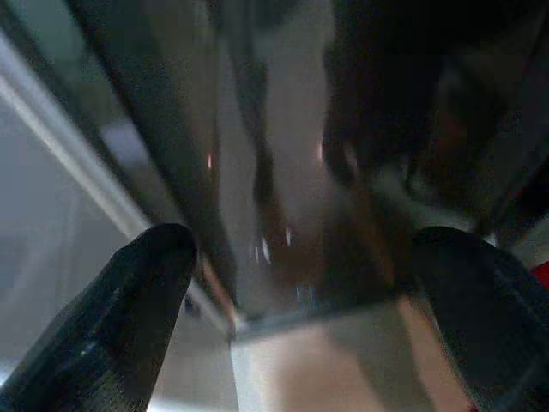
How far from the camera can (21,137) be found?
0.605 ft

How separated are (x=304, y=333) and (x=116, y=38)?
2.330 feet

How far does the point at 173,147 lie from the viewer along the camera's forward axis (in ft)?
0.892

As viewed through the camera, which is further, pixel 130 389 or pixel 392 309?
pixel 392 309

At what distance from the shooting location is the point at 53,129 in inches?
8.07

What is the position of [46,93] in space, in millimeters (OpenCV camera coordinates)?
(-136, -65, 201)

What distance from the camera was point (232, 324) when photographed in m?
0.709

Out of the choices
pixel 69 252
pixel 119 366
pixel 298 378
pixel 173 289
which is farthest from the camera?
pixel 298 378

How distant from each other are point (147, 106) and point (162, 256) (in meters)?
0.189

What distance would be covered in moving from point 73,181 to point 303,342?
0.657m

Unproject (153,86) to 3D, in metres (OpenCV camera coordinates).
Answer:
(-0.082, -0.078, 0.226)

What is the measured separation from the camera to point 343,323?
784 millimetres

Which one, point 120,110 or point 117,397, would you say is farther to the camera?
point 120,110

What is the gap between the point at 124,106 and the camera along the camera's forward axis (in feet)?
0.776

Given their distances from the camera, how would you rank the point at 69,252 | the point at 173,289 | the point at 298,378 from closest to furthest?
the point at 173,289
the point at 69,252
the point at 298,378

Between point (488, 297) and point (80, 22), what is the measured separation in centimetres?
22.7

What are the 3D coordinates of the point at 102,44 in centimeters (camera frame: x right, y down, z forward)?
(-10.3, -9.4, 20.0)

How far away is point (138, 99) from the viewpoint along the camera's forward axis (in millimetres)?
232

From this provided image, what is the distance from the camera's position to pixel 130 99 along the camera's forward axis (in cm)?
23.2

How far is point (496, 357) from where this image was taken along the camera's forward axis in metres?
0.067

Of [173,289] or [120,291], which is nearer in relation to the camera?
[120,291]

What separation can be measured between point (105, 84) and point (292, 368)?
0.686m
